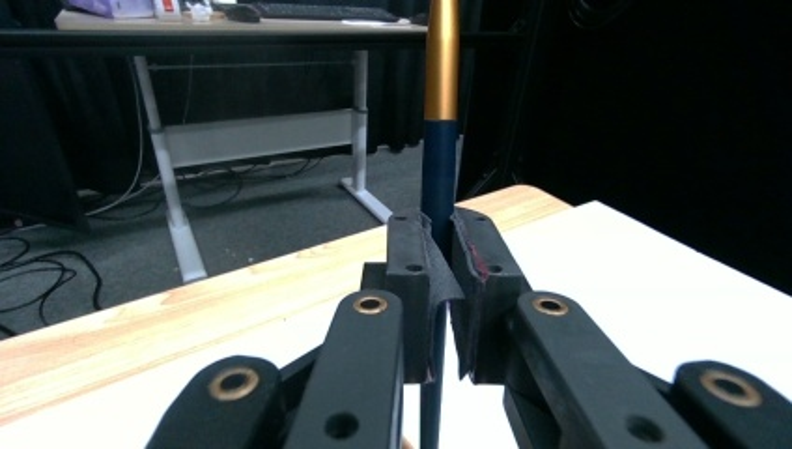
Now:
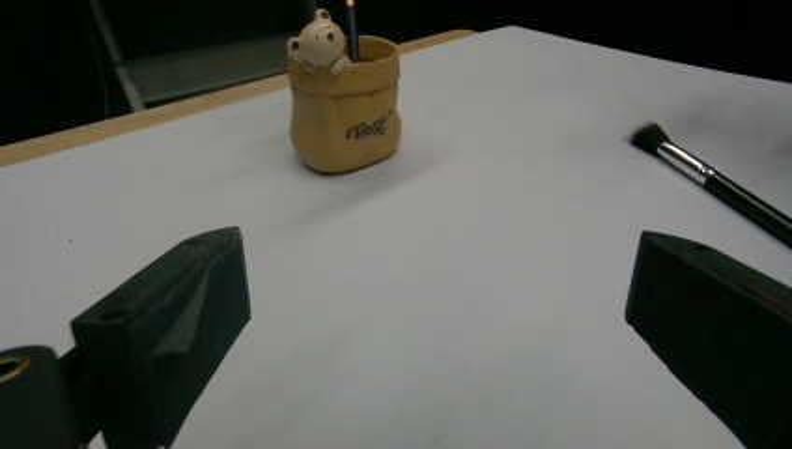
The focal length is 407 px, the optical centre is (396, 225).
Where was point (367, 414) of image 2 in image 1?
out of view
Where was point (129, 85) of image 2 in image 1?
[162, 151]
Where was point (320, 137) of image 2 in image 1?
out of view
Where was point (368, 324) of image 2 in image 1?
out of view
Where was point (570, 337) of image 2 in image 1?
out of view
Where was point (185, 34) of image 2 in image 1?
[229, 105]
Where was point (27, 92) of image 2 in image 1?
[56, 154]
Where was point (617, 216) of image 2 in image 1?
out of view
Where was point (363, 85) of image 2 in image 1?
out of view
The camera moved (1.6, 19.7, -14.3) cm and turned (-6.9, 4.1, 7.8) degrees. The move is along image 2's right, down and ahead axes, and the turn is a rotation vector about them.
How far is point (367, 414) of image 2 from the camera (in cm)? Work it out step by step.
Same point in image 1: out of view, so can't triangulate
Estimated depth ≈ 16.1 cm
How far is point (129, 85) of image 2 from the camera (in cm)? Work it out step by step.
Same point in image 1: (162, 151)
Lens distortion: small
With the camera's turn undone = (162, 151) rotated by (6.9, -4.1, -7.8) degrees = (103, 132)
Parallax in y = 132 − 85 = 47 px
Pixels from centre = 132 − 225 = -93 px
Depth = (focal length × move down − pixels from centre × move ahead) ÷ parallax = (407 × 19.7 − (-93) × (-14.3)) ÷ 47 = (8017.9 − 1329.9) ÷ 47 = 6688 ÷ 47 = 142.3 cm
